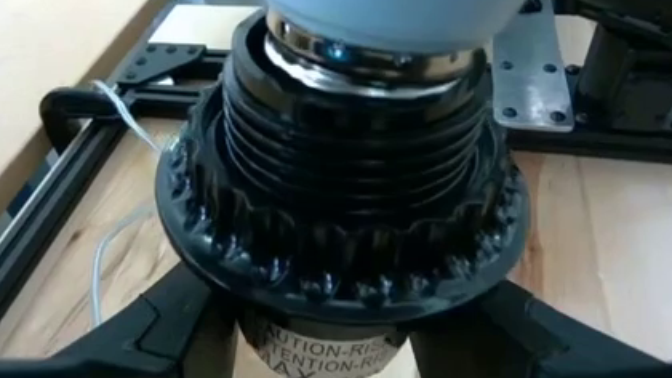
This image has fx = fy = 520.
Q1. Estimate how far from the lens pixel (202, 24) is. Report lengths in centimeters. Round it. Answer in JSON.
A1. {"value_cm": 51}

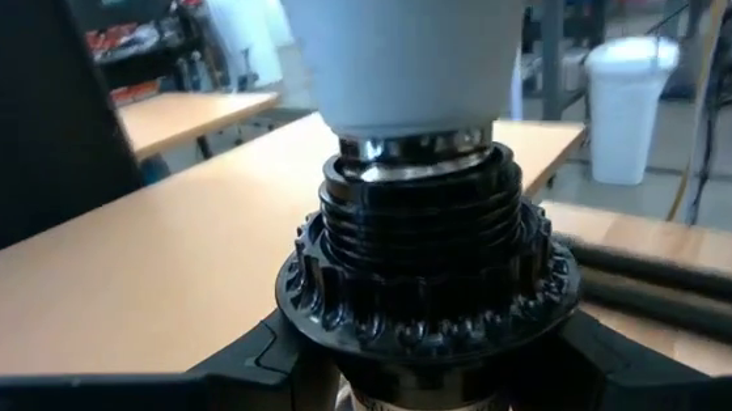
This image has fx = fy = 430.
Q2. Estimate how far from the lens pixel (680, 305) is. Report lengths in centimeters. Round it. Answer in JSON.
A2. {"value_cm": 37}

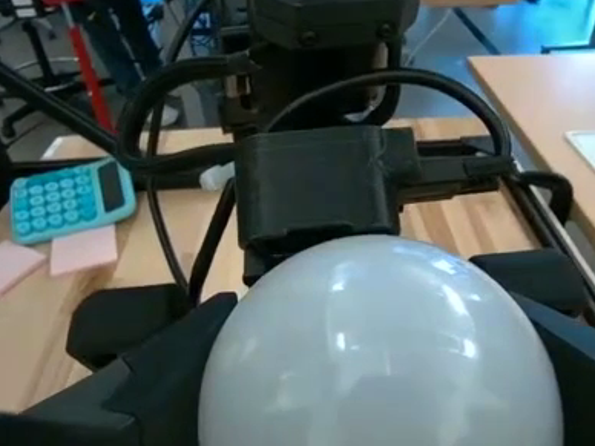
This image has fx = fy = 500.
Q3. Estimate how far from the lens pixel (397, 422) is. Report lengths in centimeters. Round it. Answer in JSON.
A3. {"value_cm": 7}

